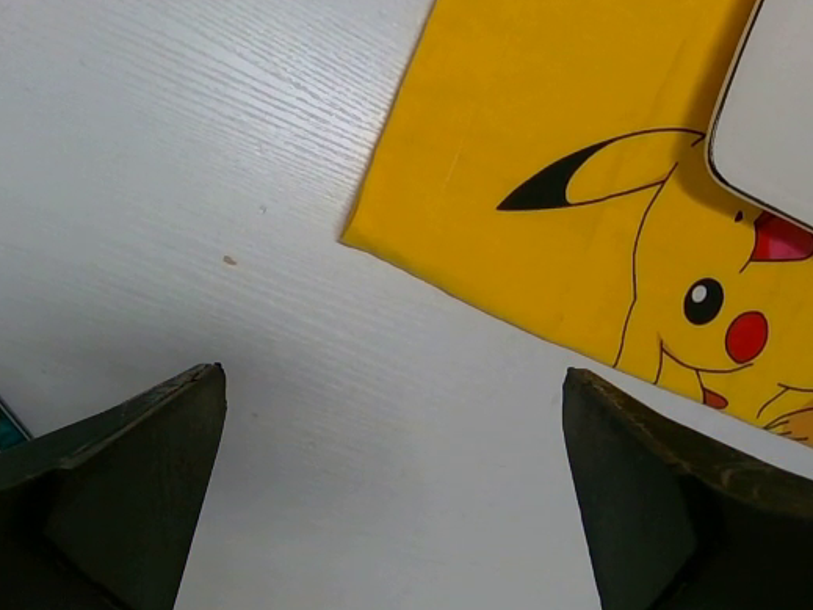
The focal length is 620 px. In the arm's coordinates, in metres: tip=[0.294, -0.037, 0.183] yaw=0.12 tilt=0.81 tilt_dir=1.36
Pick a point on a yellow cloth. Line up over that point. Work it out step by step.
Yellow cloth: pixel (572, 39)
Going straight down, the gripper lands at: (296, 303)
Gap right in the picture ~ 0.145 m
Gap up in the picture ~ 0.136 m
Picture right, in the arm's axes = (cos(yaw), sin(yaw)) = (cos(0.12), sin(0.12)) = (0.993, 0.120)
Picture up, in the arm's axes = (-sin(yaw), cos(yaw)) = (-0.120, 0.993)
Move = gap right * picture right + gap up * picture up = 0.145 * (0.993, 0.120) + 0.136 * (-0.120, 0.993) = (0.128, 0.152) m
Target = tip + move = (0.294, -0.037) + (0.128, 0.152) = (0.422, 0.115) m
Length of the move = sqrt(0.128**2 + 0.152**2) = 0.199 m
Lined up before moving (within 0.02 m)? 0.199 >= 0.02, so no
